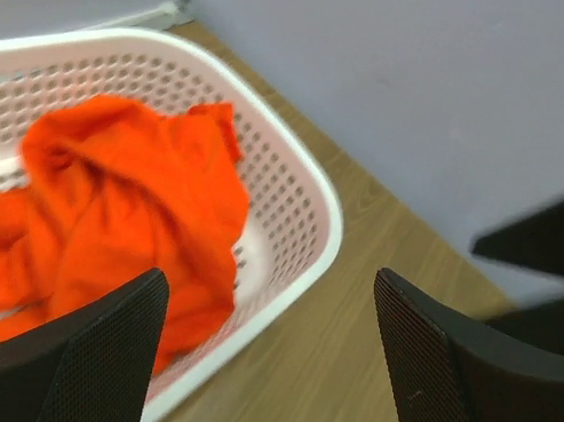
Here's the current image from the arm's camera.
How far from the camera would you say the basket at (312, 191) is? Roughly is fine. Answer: 363 millimetres
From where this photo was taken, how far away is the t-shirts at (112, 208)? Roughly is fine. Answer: 276 millimetres
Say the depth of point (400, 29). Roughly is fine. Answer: 480 millimetres
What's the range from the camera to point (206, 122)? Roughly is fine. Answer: 337 millimetres
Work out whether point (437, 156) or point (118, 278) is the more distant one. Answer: point (437, 156)
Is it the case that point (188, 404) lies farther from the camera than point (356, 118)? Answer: no
